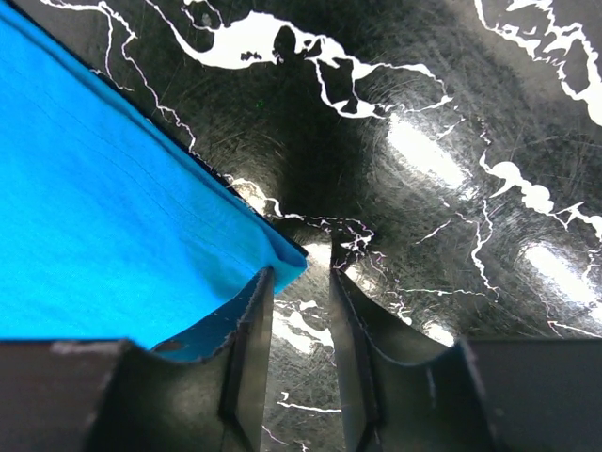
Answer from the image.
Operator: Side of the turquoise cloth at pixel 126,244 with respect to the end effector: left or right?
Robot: left
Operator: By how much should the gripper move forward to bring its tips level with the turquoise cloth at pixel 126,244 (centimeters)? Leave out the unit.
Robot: 1.3
